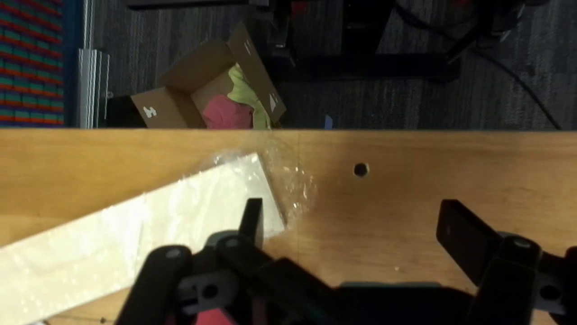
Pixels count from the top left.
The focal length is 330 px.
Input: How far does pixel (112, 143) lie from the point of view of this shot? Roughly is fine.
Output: 0.24m.
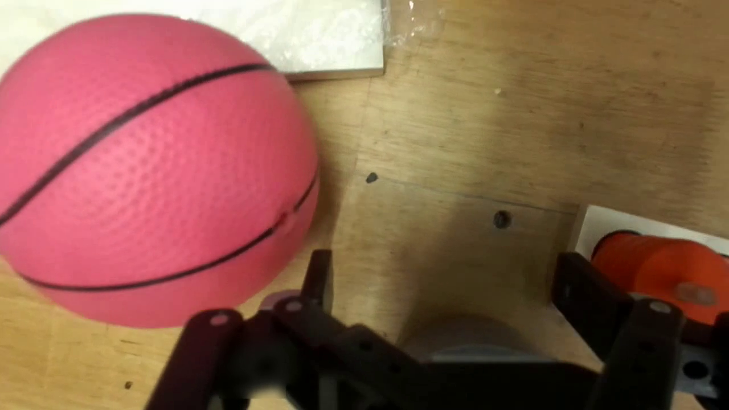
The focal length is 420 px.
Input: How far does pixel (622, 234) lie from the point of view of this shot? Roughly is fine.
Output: 0.19m.
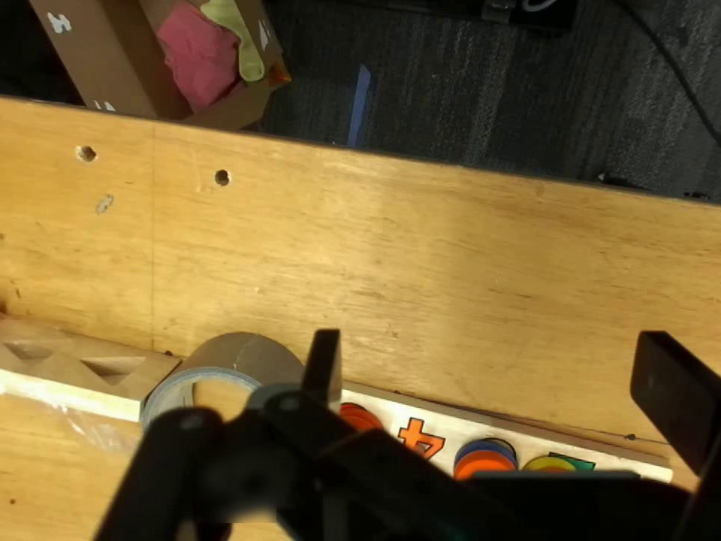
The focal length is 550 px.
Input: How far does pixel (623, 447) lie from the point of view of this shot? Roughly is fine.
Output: 0.33m.
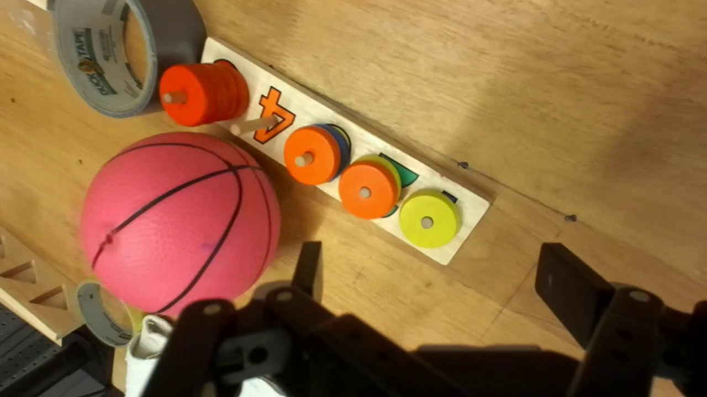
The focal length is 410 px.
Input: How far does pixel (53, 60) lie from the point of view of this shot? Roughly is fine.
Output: 0.35m.
